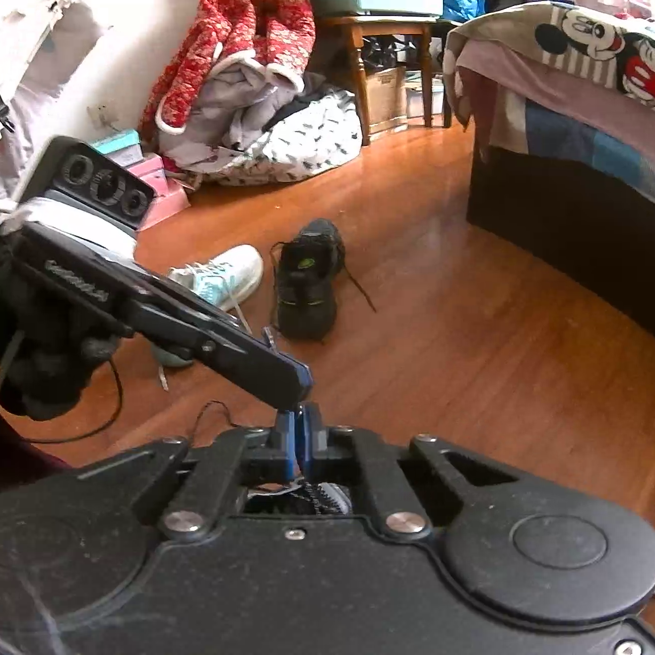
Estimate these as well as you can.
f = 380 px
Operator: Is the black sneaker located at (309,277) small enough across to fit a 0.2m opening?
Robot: Yes.
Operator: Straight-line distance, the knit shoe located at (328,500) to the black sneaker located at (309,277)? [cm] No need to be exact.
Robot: Approximately 30cm.
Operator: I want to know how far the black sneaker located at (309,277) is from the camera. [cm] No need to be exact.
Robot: Approximately 52cm.
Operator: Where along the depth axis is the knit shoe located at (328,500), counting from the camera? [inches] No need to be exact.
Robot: Approximately 14in.
